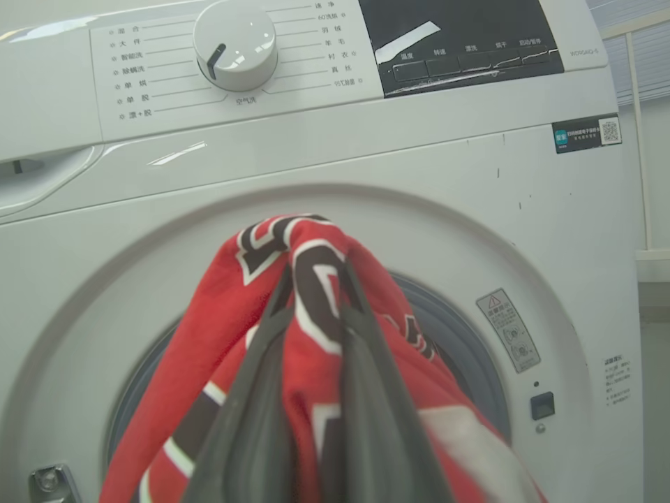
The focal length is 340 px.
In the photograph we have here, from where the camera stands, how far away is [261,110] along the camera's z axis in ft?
0.782

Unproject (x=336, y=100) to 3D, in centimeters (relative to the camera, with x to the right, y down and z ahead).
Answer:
(0.0, -11.0, 24.7)

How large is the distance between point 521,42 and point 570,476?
1.299 ft

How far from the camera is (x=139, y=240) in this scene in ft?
0.764

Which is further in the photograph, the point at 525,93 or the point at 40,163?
the point at 525,93

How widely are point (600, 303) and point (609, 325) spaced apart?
23 mm

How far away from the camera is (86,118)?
0.219 m

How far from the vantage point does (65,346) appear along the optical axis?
246mm

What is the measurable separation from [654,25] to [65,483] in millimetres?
2526

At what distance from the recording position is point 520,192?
0.277 metres

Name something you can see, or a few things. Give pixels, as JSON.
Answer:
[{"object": "pale railing", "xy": [643, 140]}]

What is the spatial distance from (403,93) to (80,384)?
0.328 meters

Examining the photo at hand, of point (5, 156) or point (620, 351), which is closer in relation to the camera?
point (5, 156)

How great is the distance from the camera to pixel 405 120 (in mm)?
256

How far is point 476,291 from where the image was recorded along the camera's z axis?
11.83 inches

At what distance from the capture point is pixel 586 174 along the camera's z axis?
11.30 inches

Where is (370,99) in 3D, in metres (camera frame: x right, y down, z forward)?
(0.026, -0.112, 0.251)
